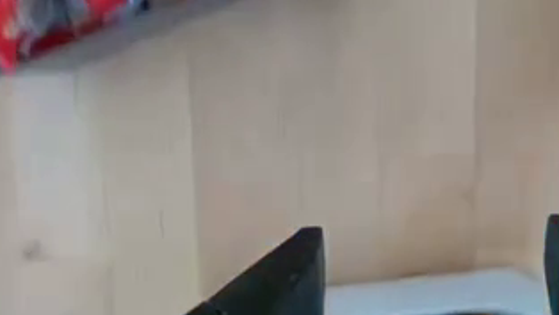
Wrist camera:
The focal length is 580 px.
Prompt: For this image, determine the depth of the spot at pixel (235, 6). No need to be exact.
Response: 11 inches.

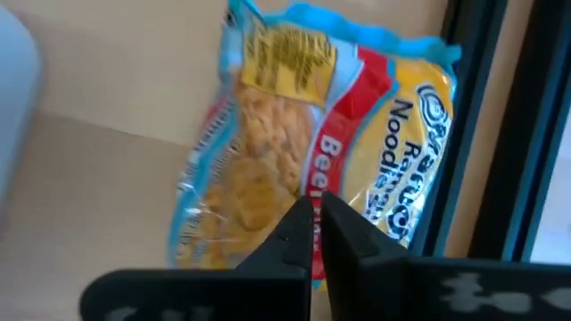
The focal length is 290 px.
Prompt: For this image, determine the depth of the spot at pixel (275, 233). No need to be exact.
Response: 3 inches.

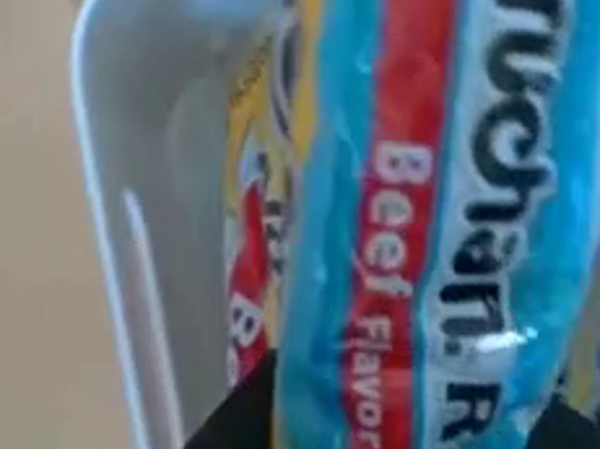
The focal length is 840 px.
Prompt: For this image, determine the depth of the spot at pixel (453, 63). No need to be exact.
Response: 3 inches.

